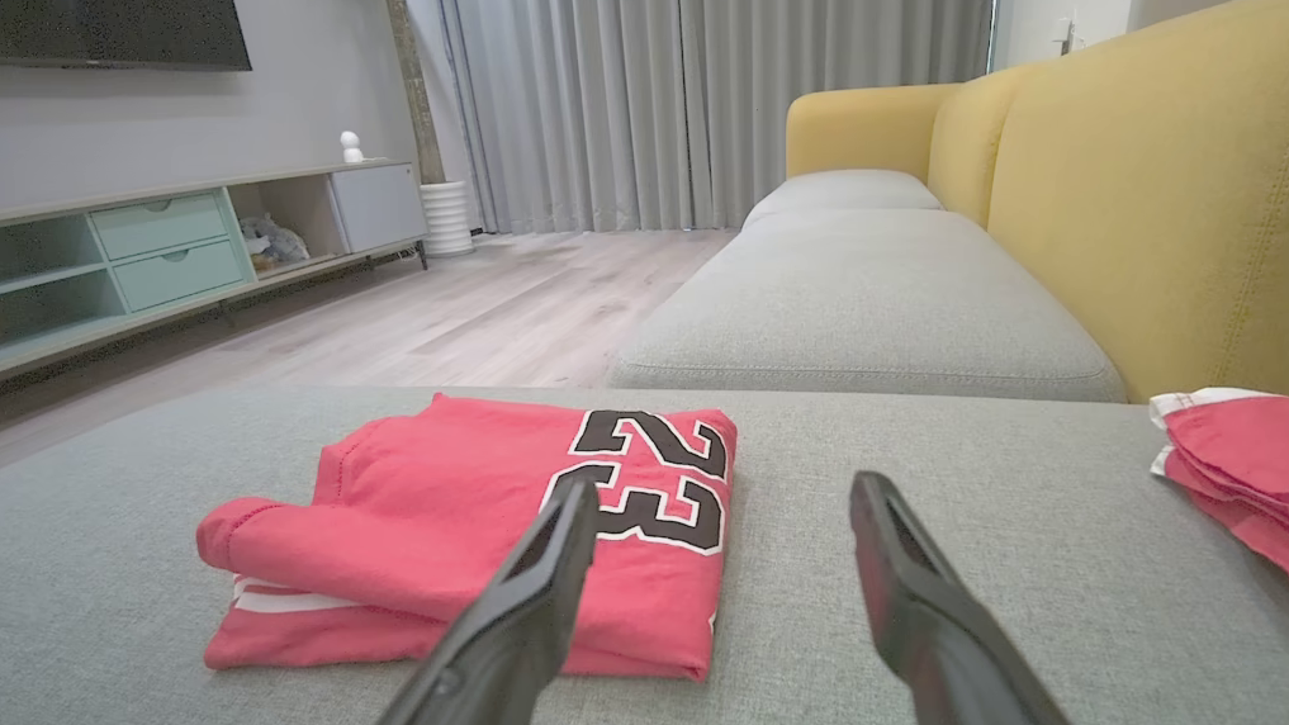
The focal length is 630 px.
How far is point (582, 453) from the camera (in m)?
0.29
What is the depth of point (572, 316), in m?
2.11
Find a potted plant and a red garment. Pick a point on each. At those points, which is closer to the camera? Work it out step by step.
Potted plant: at (453, 195), depth ≈ 313.9 cm
Red garment: at (363, 567), depth ≈ 24.1 cm
Compare the depths: 24.1 < 313.9
Closer: red garment
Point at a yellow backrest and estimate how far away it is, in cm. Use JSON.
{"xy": [1257, 180], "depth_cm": 48.1}
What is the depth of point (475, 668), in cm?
6.9
